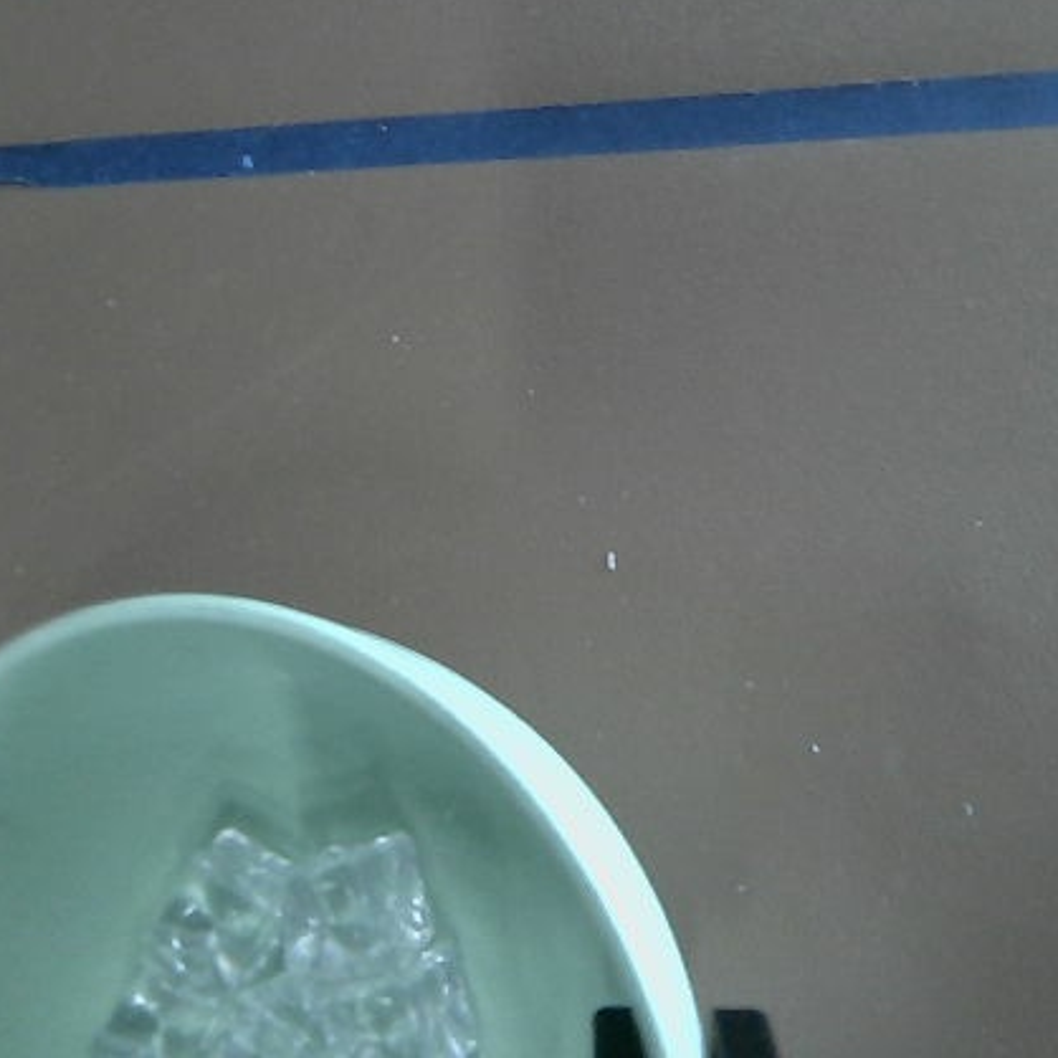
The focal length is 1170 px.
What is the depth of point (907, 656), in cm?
19.6
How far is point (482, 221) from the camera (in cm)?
22.0
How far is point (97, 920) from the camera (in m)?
0.199
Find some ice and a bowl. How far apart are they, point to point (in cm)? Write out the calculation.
Ice: at (299, 958), depth ~ 19.6 cm
Bowl: at (21, 803), depth ~ 19.6 cm
Difference in the image plane ~ 5.3 cm
Depth difference = 19.6 - 19.6 = 0.0 cm
Straight-line distance = sqrt(difference in the image plane**2 + depth difference**2) = sqrt(5.3**2 + 0.0**2) = 5.3 cm
